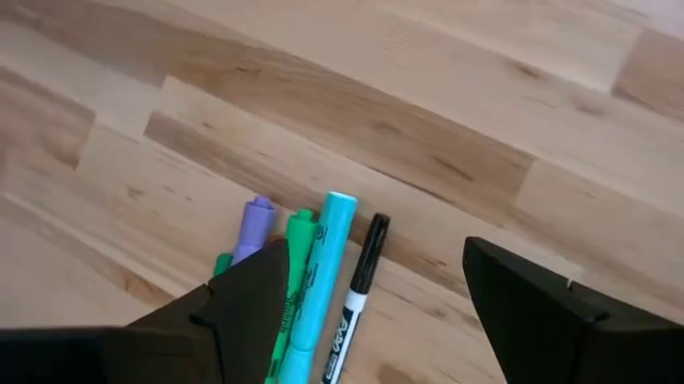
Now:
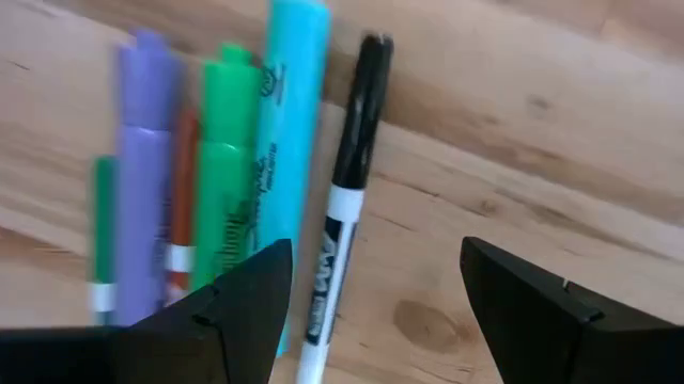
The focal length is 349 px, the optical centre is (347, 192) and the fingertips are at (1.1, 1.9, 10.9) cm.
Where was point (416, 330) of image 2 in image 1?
[391, 382]
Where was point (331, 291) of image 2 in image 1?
[342, 352]
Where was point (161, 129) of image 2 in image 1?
[258, 247]
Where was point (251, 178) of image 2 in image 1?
[302, 280]
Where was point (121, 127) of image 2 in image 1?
[238, 242]
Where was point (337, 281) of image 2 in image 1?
[346, 346]
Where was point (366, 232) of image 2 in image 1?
[367, 319]
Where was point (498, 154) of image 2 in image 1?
[446, 282]
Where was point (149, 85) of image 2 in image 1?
[257, 224]
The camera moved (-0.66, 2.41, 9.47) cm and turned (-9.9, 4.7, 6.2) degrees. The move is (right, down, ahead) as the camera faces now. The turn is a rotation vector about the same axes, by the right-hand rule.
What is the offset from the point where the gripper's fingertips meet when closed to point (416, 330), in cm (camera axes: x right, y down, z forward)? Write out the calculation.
Match in image 1: (391, 382)
Lens distortion: small
Corrected for the turn = (391, 382) rotated by (9.9, -4.7, -6.2) degrees = (376, 305)
Disparity in x = 376 - 416 = -40 px
Pixels from centre = 376 - 347 = 29 px
Depth = (focal length · move right - pixels from centre · move ahead) / disparity = (349 · (-0.66) - 29 · 9.47) / (-40) = (-230.34 - 274.63) / (-40) = -504.97 / (-40) = 12.6 cm
Right of the camera = (x - centre x) · depth / focal length = (416 - 347) · 12.6 / 349 = 2.5 cm
Down from the camera = (y - centre y) · depth / focal length = (330 - 192) · 12.6 / 349 = 5.0 cm
Offset = (right, down, depth) - fingertips = (2.5, 5.0, 12.6) - (1.1, 1.9, 10.9) = (1.4, 3.1, 1.7) cm
Between the fingers? no
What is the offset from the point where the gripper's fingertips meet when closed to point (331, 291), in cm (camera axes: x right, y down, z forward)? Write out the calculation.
Match in image 1: (342, 352)
Lens distortion: small
Corrected for the turn = (342, 352) rotated by (9.9, -4.7, -6.2) degrees = (328, 285)
Disparity in y = 285 - 291 = -6 px, too small to triangulate
Depth by eye ≈ 12.2 cm
Right of the camera = (x - centre x) · depth / focal length = (331 - 347) · 12.2 / 349 = -0.6 cm
Down from the camera = (y - centre y) · depth / focal length = (291 - 192) · 12.2 / 349 = 3.5 cm
Offset = (right, down, depth) - fingertips = (-0.6, 3.5, 12.2) - (1.1, 1.9, 10.9) = (-1.7, 1.6, 1.3) cm
Between the fingers? no
